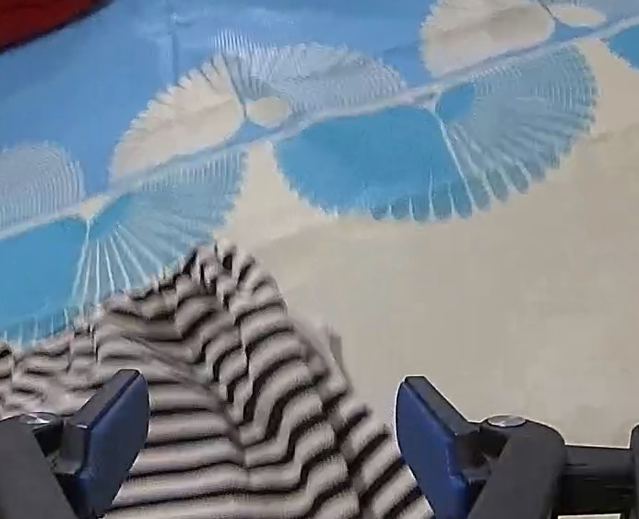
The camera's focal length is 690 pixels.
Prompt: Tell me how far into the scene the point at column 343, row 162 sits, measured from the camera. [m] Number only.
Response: 0.507

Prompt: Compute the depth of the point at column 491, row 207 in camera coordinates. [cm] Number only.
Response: 43.9

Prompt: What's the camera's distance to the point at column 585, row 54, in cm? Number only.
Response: 51.1

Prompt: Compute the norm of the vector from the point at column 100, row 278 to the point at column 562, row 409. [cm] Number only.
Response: 34.1

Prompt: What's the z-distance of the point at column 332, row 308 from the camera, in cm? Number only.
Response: 42.3

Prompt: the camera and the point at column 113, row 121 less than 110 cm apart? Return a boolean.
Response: true

